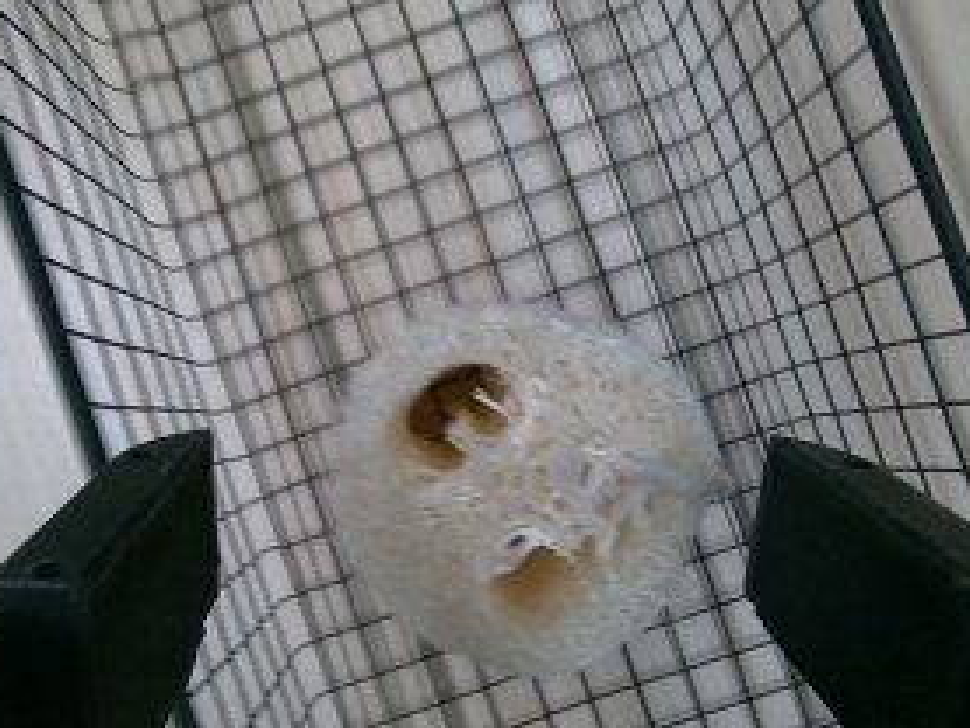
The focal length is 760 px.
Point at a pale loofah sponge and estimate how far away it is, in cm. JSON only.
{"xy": [530, 477], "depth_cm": 12.1}
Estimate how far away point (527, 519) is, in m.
0.123
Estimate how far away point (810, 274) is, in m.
0.198
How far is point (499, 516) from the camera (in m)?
0.124
